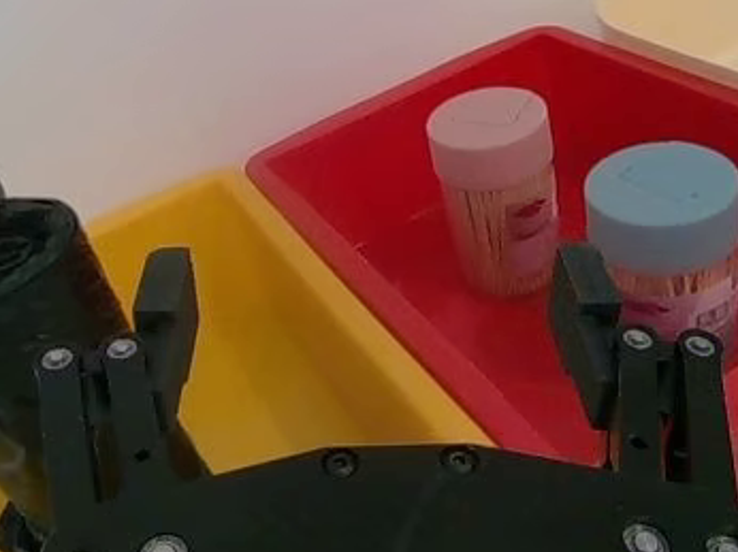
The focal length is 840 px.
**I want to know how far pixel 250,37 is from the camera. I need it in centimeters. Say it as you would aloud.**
forty-three centimetres

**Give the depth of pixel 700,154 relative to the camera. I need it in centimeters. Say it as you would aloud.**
thirty centimetres

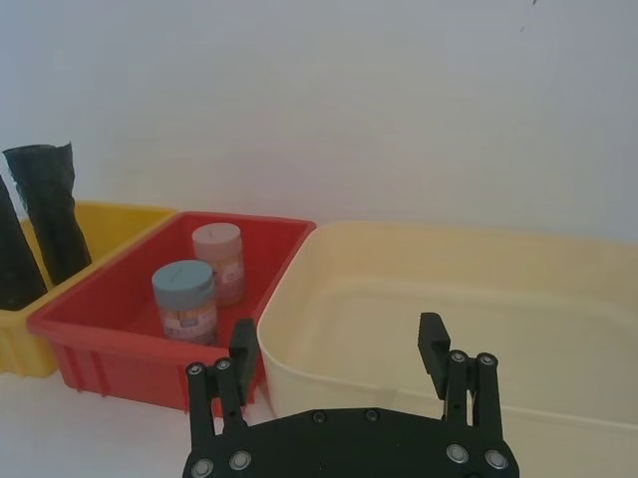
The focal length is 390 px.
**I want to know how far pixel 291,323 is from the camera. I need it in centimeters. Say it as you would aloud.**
thirty-six centimetres

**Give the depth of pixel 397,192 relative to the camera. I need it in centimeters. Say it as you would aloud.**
fifty centimetres

